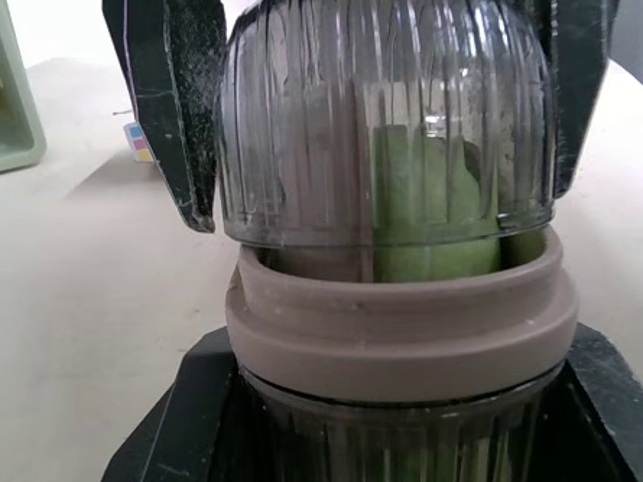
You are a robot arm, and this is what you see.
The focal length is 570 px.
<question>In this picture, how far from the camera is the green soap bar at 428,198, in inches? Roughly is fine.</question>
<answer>About 2 in.</answer>
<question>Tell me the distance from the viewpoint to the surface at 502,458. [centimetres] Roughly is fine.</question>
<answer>About 6 cm.</answer>
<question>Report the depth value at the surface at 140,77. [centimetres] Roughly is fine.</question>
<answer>About 8 cm.</answer>
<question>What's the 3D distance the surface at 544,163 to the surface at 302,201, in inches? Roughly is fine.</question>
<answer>About 1 in.</answer>
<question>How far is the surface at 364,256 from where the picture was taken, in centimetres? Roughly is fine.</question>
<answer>About 6 cm.</answer>
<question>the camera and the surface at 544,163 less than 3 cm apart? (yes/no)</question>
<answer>No.</answer>
